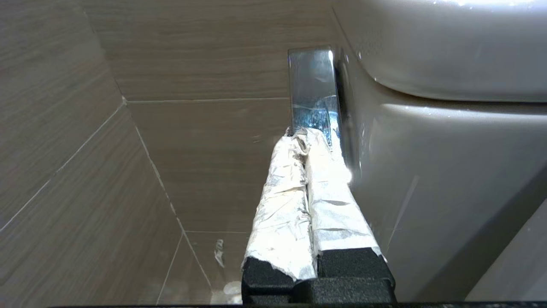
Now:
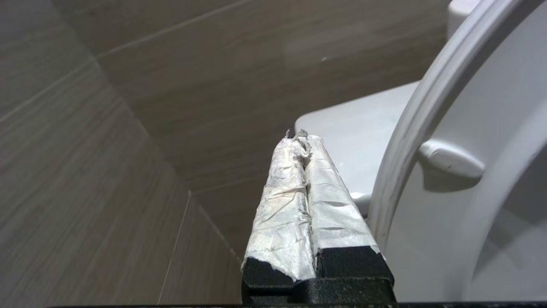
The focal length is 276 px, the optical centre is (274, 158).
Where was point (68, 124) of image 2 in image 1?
out of view
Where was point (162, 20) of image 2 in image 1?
out of view
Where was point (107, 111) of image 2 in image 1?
out of view
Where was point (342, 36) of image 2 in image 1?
out of view
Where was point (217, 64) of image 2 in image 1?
out of view
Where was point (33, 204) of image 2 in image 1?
out of view
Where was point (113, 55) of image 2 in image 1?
out of view
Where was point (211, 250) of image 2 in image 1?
[81, 155]
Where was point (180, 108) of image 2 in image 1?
out of view
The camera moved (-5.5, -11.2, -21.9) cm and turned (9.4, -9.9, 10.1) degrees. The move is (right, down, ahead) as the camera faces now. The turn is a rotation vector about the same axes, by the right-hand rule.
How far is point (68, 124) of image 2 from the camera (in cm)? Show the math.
In image 1: out of view, so can't triangulate
Estimated depth ≈ 34.4 cm
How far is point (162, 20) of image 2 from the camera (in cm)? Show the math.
In image 1: out of view, so can't triangulate
Estimated depth ≈ 41.4 cm
